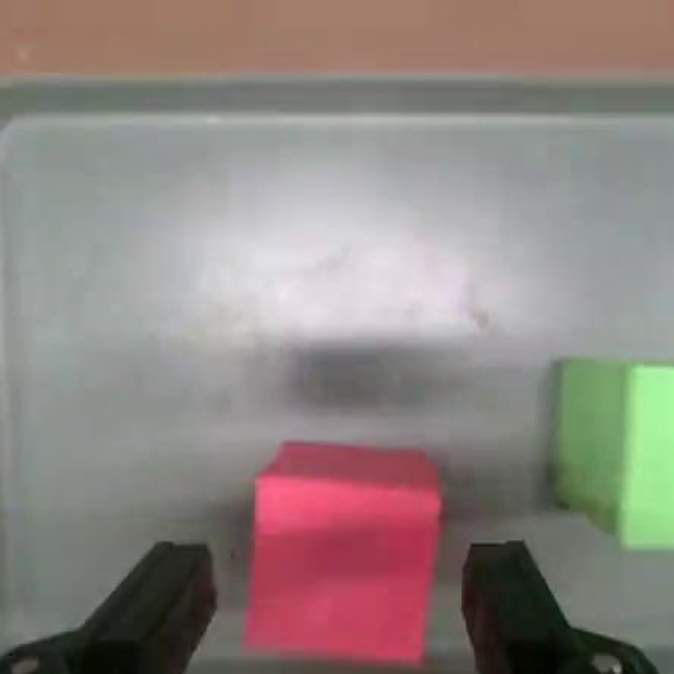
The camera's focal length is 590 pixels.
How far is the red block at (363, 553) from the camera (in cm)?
19.3
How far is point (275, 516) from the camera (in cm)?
19.4
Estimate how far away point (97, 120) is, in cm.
24.1
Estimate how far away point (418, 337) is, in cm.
25.4
